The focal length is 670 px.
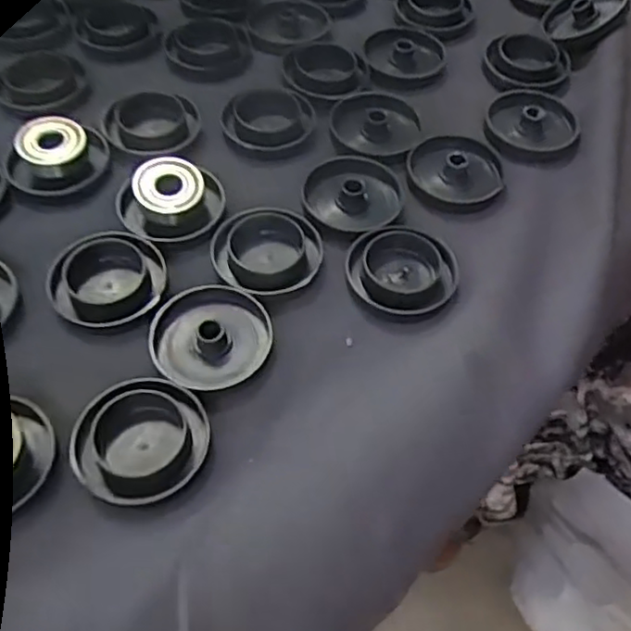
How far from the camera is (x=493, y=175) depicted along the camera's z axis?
0.224 m

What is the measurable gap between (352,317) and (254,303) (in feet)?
0.095

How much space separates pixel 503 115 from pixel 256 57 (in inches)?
3.89

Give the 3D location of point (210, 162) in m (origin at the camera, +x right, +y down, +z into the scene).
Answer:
(-0.037, -0.053, 0.232)

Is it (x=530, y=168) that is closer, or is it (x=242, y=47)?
(x=530, y=168)

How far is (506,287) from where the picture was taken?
20.6cm

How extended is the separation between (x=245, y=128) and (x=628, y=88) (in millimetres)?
147

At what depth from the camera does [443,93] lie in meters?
0.254

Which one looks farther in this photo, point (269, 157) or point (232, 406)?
point (269, 157)

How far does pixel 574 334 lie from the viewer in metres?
0.195

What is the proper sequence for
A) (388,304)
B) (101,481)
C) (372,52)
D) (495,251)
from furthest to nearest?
(372,52) → (495,251) → (388,304) → (101,481)

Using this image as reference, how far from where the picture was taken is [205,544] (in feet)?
0.512

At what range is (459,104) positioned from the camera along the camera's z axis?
249 millimetres

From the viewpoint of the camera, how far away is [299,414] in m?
0.179

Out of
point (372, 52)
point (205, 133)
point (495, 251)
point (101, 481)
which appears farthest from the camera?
point (372, 52)

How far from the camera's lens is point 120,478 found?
0.163 m

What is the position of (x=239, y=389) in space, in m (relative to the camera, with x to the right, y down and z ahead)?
(-0.021, 0.020, 0.182)

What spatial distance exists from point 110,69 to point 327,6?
0.096m

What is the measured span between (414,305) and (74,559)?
109mm

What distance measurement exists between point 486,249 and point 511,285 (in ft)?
0.049

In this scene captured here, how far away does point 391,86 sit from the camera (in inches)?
9.98

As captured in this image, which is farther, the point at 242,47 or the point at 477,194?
the point at 242,47

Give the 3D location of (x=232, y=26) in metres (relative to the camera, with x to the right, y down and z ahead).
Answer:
(-0.034, -0.117, 0.268)
